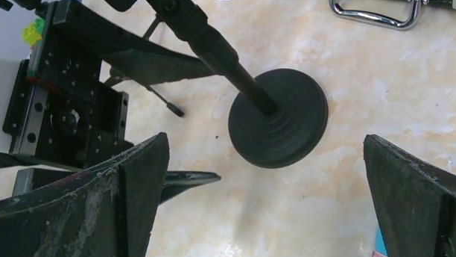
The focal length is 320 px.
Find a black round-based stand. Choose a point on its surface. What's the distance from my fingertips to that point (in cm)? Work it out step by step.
Where the fingertips would meet: at (265, 141), depth ≈ 14.9 cm
Black round-based stand: at (275, 139), depth ≈ 31.8 cm
Ahead = object depth - fingertip depth = 31.8 - 14.9 = 16.9 cm
Right of the fingertips ≈ 0.5 cm
Down from the fingertips ≈ 2.2 cm
Distance = √(ahead² + right² + down²) = √(16.9² + 0.5² + 2.2²) = 17.0 cm
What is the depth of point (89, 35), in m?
0.226
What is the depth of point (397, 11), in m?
0.348
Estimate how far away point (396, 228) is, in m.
0.111
